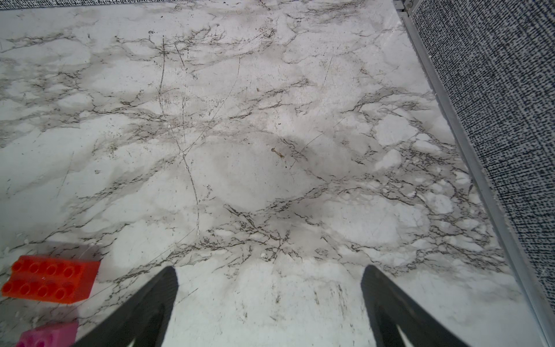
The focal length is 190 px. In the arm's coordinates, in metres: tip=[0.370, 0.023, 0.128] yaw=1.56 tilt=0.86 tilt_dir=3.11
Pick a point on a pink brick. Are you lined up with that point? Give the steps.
Pink brick: at (53, 335)
Going straight down, the gripper lands at: (268, 266)
Error right in the picture ≈ -0.183 m
Error up in the picture ≈ -0.051 m
Picture right, in the arm's axes = (cos(yaw), sin(yaw)) = (cos(1.56), sin(1.56)) = (0.011, 1.000)
Picture up, in the arm's axes = (-sin(yaw), cos(yaw)) = (-1.000, 0.011)
Move = error right × picture right + error up × picture up = -0.183 × (0.011, 1.000) + (-0.051) × (-1.000, 0.011) = (0.049, -0.184) m
Goal = tip + move = (0.370, 0.023) + (0.049, -0.184) = (0.419, -0.161) m
Length of the move = √(0.049² + (-0.184)²) = 0.190 m
Lined up (within 0.02 m)? 0.190 ≥ 0.02, so no
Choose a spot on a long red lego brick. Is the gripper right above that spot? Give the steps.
Long red lego brick: at (45, 278)
Going straight down, the gripper lands at: (268, 266)
Error right in the picture ≈ -0.207 m
Error up in the picture ≈ -0.011 m
Picture right, in the arm's axes = (cos(yaw), sin(yaw)) = (cos(1.56), sin(1.56)) = (0.011, 1.000)
Picture up, in the arm's axes = (-sin(yaw), cos(yaw)) = (-1.000, 0.011)
Move = error right × picture right + error up × picture up = -0.207 × (0.011, 1.000) + (-0.011) × (-1.000, 0.011) = (0.009, -0.207) m
Goal = tip + move = (0.370, 0.023) + (0.009, -0.207) = (0.379, -0.184) m
Length of the move = √(0.009² + (-0.207)²) = 0.207 m
Lined up (within 0.02 m)? 0.207 ≥ 0.02, so no
